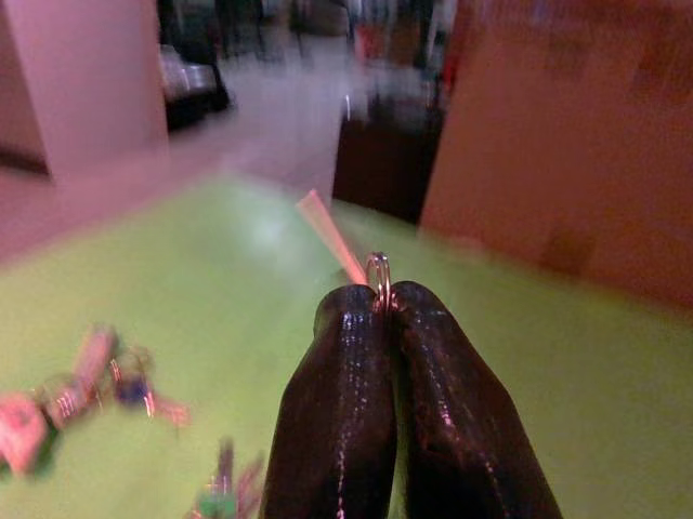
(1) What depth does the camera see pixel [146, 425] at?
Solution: Around 25.1cm
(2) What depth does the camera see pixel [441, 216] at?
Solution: Around 48.9cm
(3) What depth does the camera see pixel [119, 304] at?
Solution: Around 33.4cm
